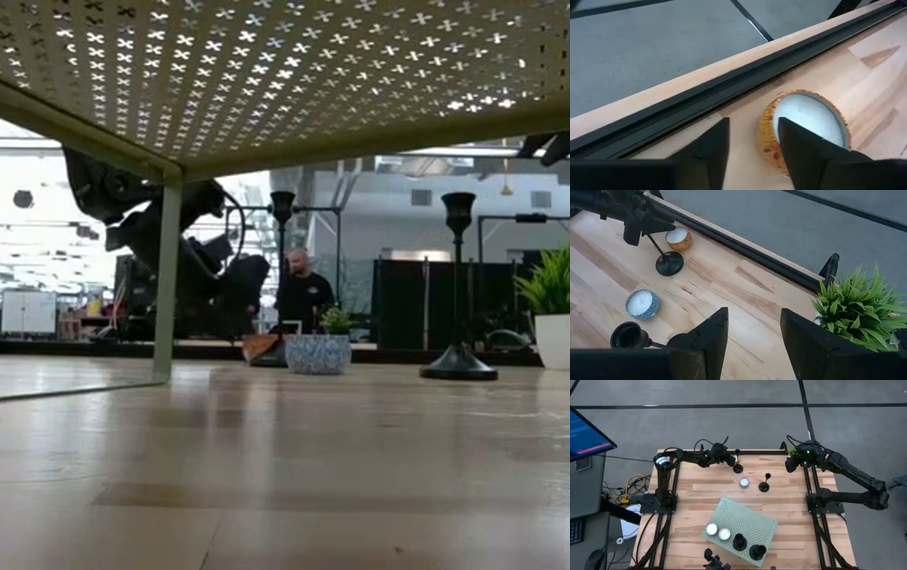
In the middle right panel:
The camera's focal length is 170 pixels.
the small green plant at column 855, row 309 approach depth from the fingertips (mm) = 94
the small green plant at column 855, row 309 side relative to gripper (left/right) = right
